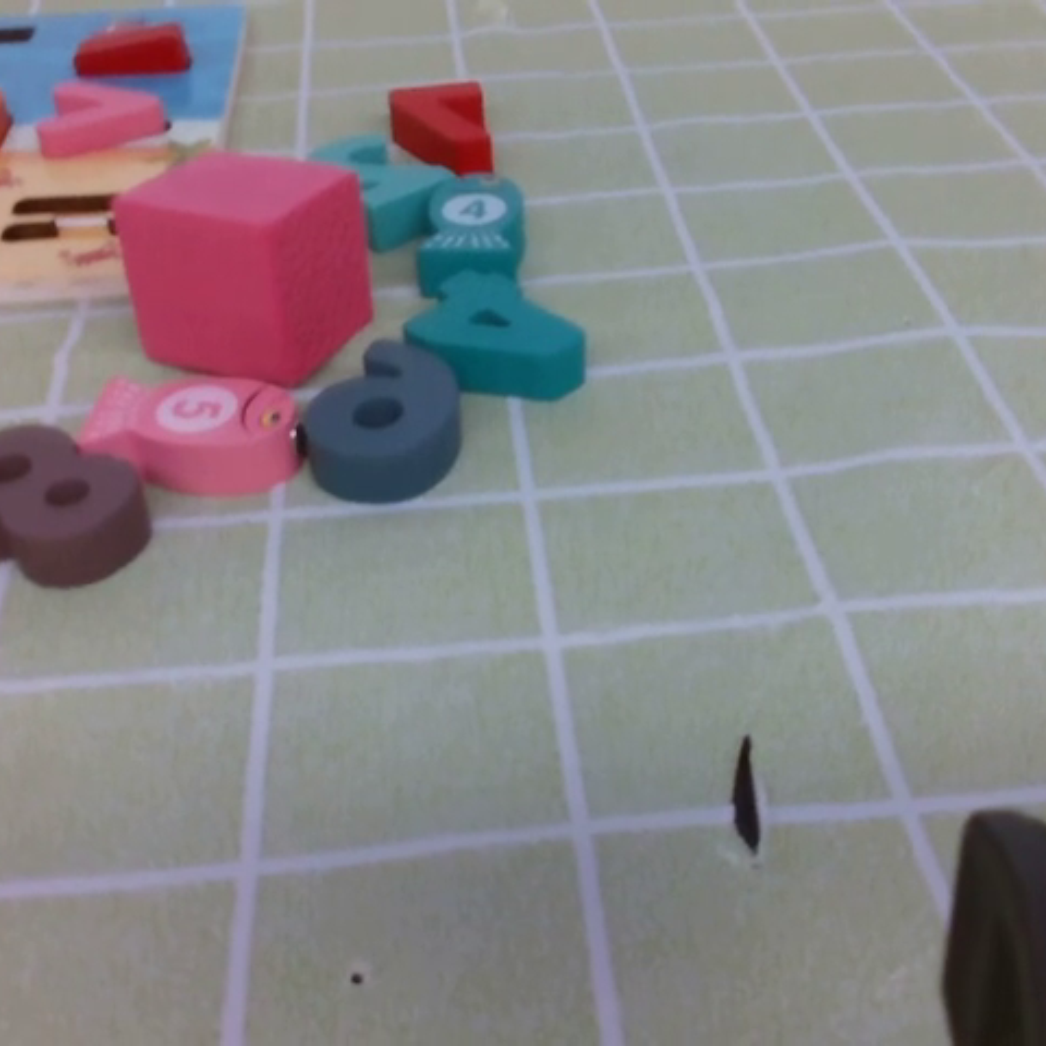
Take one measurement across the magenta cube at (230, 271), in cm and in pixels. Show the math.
Real span ≈ 5.3 cm
Edge pixels: (128, 280), (369, 260)
Span in the image = sqrt((369 - 128)^2 + (280 - 260)^2) = 242 px
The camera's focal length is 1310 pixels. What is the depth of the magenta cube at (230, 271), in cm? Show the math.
Distance = focal length * real span / span in the image = 1310 * 5.3 / 242 = 28.7 cm
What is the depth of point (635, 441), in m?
0.277
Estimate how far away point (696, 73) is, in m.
0.418
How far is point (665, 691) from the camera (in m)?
0.225
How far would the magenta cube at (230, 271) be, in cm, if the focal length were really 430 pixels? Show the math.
Distance = focal length * real span / span in the image = 430 * 5.3 / 242 = 9.4 cm
